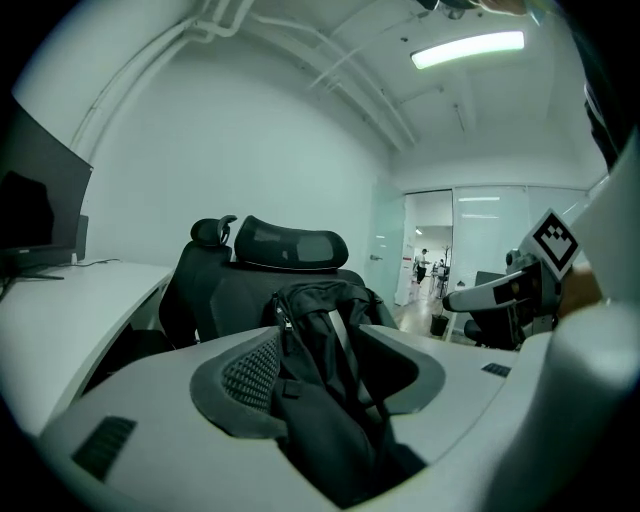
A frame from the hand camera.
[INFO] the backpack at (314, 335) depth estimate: 1.0 ft
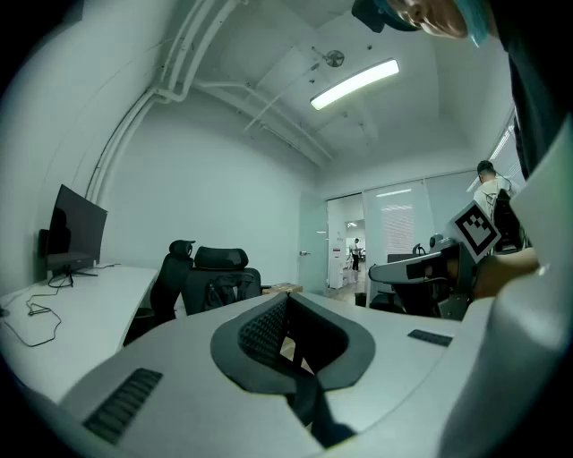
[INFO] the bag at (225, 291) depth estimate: 2.4 ft
